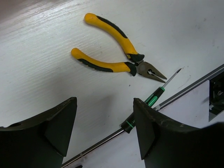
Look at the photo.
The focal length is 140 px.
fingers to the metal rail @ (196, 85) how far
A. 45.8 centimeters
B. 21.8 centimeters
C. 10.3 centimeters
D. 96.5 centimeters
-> B.
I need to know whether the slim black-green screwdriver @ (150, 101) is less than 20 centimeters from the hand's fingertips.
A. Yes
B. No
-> A.
